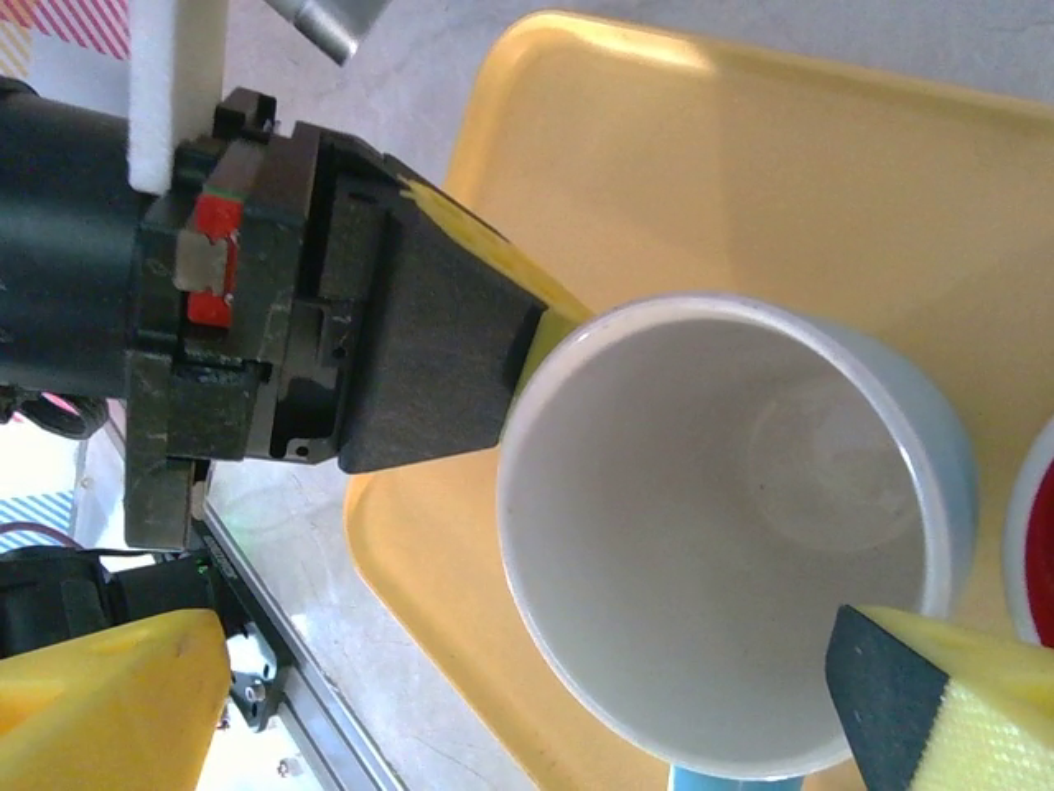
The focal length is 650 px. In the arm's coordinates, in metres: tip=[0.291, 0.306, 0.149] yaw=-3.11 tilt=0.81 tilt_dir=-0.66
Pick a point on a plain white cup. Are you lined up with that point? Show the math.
Plain white cup: at (727, 468)
Going straight down, the gripper lands at: (799, 521)
Gap right in the image ≈ -0.017 m
Gap up in the image ≈ 0.016 m
Image right, in the arm's axes = (cos(yaw), sin(yaw)) = (cos(-3.11), sin(-3.11)) = (-1.000, -0.032)
Image up, in the arm's axes = (-sin(yaw), cos(yaw)) = (0.032, -1.000)
Move = gap right × image right + gap up × image up = -0.017 × (-1.000, -0.032) + 0.016 × (0.032, -1.000) = (0.018, -0.015) m
Target = tip + move = (0.291, 0.306) + (0.018, -0.015) = (0.309, 0.291) m
Distance to move = √(0.018² + (-0.015)²) = 0.023 m
Lined up (within 0.02 m)? 0.023 ≥ 0.02, so no
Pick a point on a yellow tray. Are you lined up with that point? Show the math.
Yellow tray: at (649, 160)
Going straight down, the gripper lands at: (799, 521)
Gap right in the image ≈ -0.049 m
Gap up in the image ≈ 0.122 m
Image right, in the arm's axes = (cos(yaw), sin(yaw)) = (cos(-3.11), sin(-3.11)) = (-1.000, -0.032)
Image up, in the arm's axes = (-sin(yaw), cos(yaw)) = (0.032, -1.000)
Move = gap right × image right + gap up × image up = -0.049 × (-1.000, -0.032) + 0.122 × (0.032, -1.000) = (0.053, -0.120) m
Target = tip + move = (0.291, 0.306) + (0.053, -0.120) = (0.344, 0.186) m
Distance to move = √(0.053² + (-0.120)²) = 0.131 m
Lined up (within 0.02 m)? 0.131 ≥ 0.02, so no
